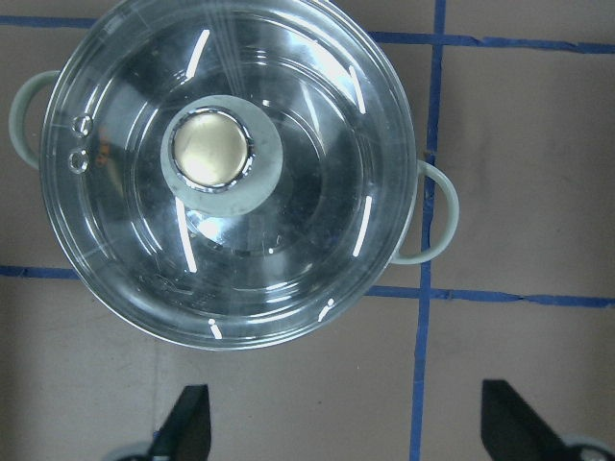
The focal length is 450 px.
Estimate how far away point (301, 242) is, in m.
0.367
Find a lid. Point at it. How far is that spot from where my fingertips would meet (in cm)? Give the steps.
Where the fingertips would meet: at (342, 391), depth ~ 16.0 cm
Lid: at (229, 162), depth ~ 22.6 cm
Ahead = object depth - fingertip depth = 22.6 - 16.0 = 6.6 cm
Right of the fingertips ~ -5.2 cm
Down from the fingertips ~ -9.2 cm
Distance = sqrt(ahead**2 + right**2 + down**2) = sqrt(6.6**2 + (-5.2)**2 + (-9.2)**2) = 12.5 cm
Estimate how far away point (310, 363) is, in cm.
42.2
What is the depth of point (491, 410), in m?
0.137
